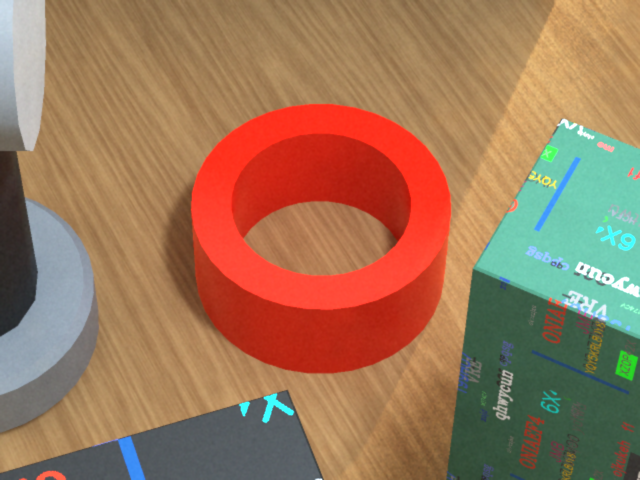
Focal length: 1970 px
In the real scene, the spot at 59,362 and the spot at 225,288 are separated by 7 cm, point to point.
The spot at 530,317 appears at a camera distance of 62 cm.
Straight-line distance, the spot at 42,250 to the spot at 1,350: 5 cm.
